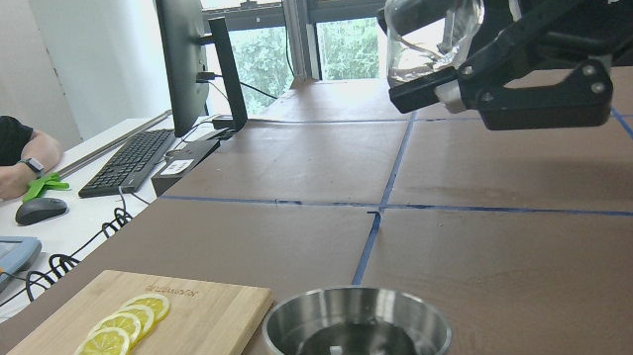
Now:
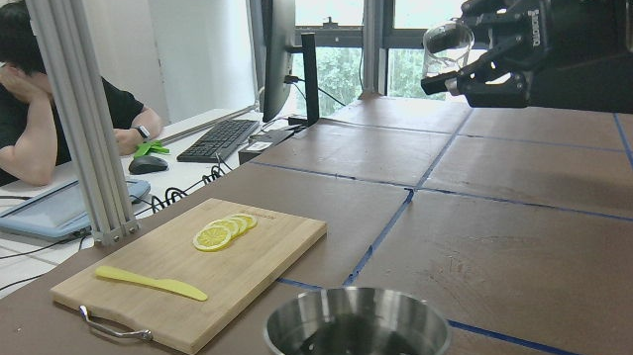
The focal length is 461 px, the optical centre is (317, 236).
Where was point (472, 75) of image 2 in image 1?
[487, 73]
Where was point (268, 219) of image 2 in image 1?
[187, 296]
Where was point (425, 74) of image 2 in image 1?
[395, 74]
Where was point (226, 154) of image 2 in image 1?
[140, 180]
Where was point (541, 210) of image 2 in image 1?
[548, 217]
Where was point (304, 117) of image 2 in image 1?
[231, 118]
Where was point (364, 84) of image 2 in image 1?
[294, 69]
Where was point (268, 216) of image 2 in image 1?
[187, 290]
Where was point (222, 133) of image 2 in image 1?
[134, 151]
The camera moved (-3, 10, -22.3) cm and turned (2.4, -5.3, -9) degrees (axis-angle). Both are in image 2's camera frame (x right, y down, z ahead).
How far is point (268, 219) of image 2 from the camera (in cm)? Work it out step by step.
In image 1: (187, 296)
Lens distortion: small
Corrected for the turn = (187, 296) rotated by (-2.4, 5.3, 9) degrees = (222, 297)
Shift in y = 297 − 219 = 78 px
Pixels from centre = 297 − 236 = 61 px
Depth = (focal length × move down − pixels from centre × move ahead) ÷ shift = (461 × 10 − 61 × (-22.3)) ÷ 78 = (4610 − (-1360.3)) ÷ 78 = 5970.3 ÷ 78 = 76.5 cm
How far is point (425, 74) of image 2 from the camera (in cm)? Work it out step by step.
In image 1: (395, 74)
Lens distortion: small
Corrected for the turn = (395, 74) rotated by (-2.4, 5.3, 9) degrees = (462, 110)
Shift in x = 462 − 425 = 37 px
Pixels from centre = 462 − 317 = 145 px
Depth = (focal length × move right − pixels from centre × move ahead) ÷ shift = (461 × (-3) − 145 × (-22.3)) ÷ 37 = (-1383 − (-3233.5)) ÷ 37 = 1850.5 ÷ 37 = 50.0 cm
